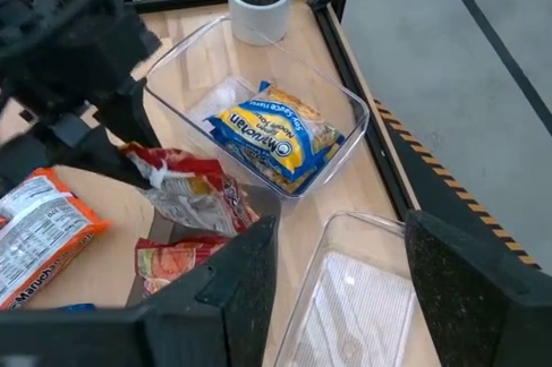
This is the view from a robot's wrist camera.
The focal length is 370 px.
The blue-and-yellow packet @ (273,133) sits 0.33 m from the gripper's fingertips.
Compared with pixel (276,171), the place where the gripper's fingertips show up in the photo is lower.
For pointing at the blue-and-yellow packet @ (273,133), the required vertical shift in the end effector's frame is down.
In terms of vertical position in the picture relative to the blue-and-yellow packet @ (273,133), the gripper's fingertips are further down.
